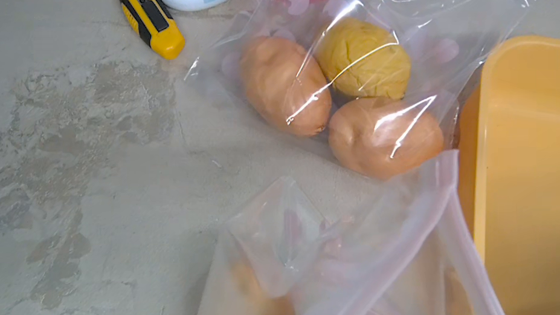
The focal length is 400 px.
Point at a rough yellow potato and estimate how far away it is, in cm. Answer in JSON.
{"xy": [362, 59], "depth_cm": 32.5}
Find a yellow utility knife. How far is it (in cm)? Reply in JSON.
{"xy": [149, 16], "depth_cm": 37.5}
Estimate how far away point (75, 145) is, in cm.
35.4
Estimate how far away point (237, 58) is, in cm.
39.0
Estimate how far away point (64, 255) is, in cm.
32.6
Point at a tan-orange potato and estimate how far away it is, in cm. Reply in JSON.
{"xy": [383, 135], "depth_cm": 31.0}
